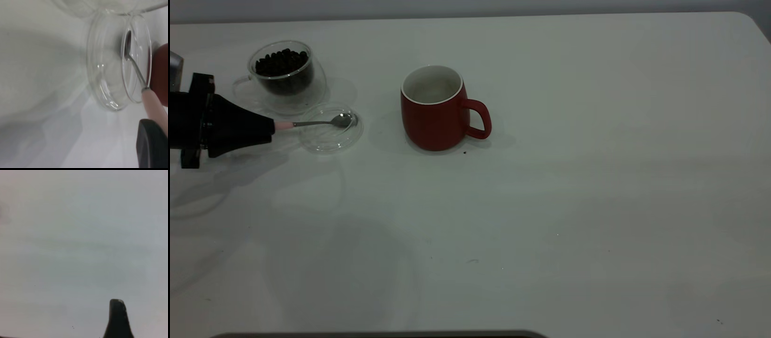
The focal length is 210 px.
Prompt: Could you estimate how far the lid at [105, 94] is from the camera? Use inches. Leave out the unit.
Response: 7.6

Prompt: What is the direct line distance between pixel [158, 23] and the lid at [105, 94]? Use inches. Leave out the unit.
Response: 7.6

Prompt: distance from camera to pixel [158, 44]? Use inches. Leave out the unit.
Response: 13.1

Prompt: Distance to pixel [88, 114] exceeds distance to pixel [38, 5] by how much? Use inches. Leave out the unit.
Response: 2.0

